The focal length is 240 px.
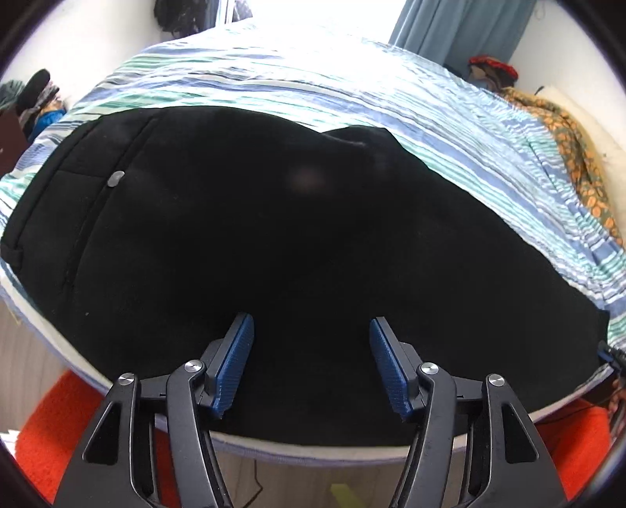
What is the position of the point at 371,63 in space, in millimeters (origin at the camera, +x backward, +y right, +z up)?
(-527, 182, 583)

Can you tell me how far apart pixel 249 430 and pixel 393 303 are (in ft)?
0.341

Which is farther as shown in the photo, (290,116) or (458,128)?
(458,128)

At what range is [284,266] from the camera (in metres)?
0.126

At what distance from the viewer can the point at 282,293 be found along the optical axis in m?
0.121

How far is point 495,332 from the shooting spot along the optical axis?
14.2 centimetres

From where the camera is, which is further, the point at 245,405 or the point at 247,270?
the point at 247,270

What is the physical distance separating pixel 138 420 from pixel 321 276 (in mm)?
109

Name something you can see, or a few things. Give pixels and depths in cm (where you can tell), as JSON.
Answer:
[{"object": "orange patterned cloth", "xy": [575, 156]}, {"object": "striped sheet", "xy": [449, 129], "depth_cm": 34.9}, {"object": "red rug", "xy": [58, 422]}]

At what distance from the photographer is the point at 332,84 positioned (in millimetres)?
318

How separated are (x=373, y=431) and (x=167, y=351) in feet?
0.353

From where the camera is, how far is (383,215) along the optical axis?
0.521 ft

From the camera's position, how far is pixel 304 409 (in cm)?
9.9

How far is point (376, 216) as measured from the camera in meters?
0.157

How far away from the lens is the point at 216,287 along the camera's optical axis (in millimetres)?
110

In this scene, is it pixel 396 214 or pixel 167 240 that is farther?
pixel 396 214

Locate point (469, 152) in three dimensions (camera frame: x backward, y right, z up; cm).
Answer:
(-32.8, 28.1, 19.0)

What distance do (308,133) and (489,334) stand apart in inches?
7.87
